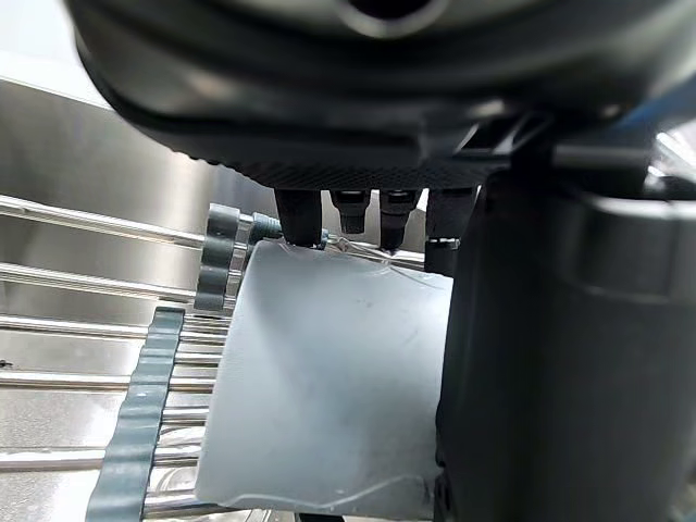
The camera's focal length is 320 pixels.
**Question:** The cup at 327,381 closer than the spot at 230,306?
A) Yes
B) No
**Answer:** A)

**Question:** The spot at 533,438 closer than the spot at 115,122?
A) Yes
B) No
**Answer:** A)

**Question:** The spot at 618,99 closer than the spot at 301,414?
A) No
B) Yes
**Answer:** B)

